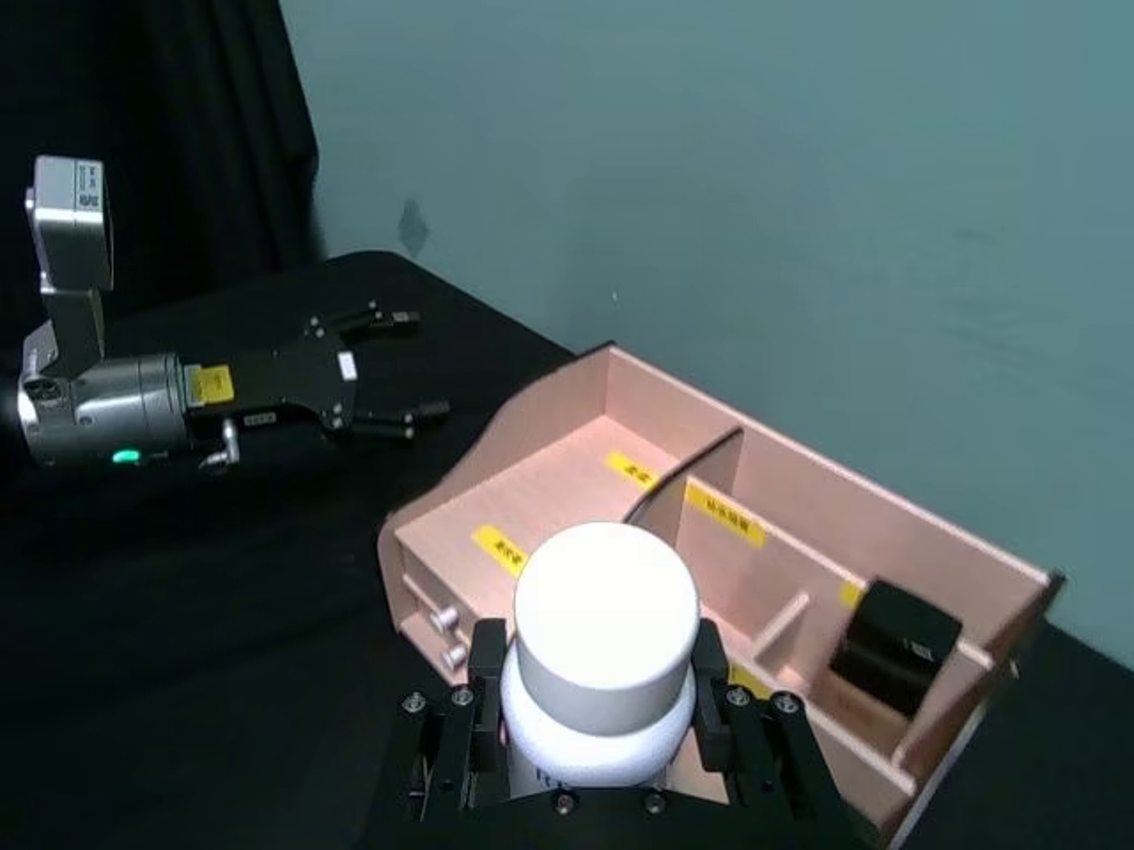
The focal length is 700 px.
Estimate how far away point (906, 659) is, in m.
0.269
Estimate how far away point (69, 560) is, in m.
0.477
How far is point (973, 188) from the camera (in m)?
0.395
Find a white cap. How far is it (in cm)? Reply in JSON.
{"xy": [601, 611], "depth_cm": 12.6}
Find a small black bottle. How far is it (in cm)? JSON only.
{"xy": [895, 647], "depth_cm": 26.9}
